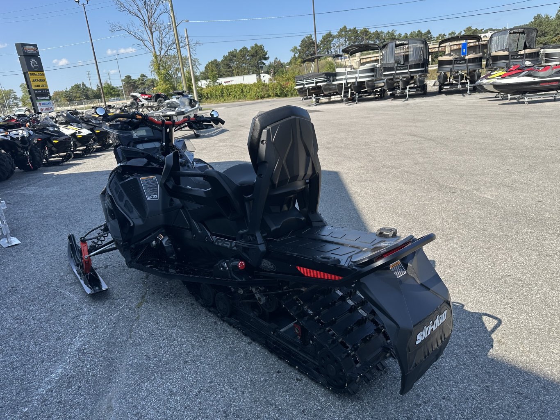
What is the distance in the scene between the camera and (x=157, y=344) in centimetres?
284

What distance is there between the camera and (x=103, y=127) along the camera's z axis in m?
3.78

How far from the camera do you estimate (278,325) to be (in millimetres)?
2650

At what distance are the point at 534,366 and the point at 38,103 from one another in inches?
982

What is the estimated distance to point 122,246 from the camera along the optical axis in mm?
3436

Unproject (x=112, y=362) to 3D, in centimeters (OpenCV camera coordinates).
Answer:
(-115, 104, 269)

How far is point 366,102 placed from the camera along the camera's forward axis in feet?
67.4

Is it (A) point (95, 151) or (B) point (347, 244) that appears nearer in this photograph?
(B) point (347, 244)

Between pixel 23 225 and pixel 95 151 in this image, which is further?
pixel 95 151

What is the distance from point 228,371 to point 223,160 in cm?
700

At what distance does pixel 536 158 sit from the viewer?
6.95m

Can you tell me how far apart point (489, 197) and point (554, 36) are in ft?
181

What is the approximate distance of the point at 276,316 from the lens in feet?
9.09

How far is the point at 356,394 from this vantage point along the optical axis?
2.25 meters

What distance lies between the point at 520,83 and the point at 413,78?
22.7ft

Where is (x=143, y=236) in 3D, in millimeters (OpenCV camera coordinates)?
(-1168, 224, 3350)

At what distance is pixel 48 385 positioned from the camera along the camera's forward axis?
253cm

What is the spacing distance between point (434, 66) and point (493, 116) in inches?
1298

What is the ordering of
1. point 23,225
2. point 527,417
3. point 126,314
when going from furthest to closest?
point 23,225 → point 126,314 → point 527,417

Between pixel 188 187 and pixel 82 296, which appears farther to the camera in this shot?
pixel 82 296

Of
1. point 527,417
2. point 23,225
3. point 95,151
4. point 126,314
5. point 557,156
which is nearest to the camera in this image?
point 527,417

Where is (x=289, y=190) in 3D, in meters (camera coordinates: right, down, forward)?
(0.06, -0.13, 2.55)

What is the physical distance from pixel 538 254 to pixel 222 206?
9.93 ft
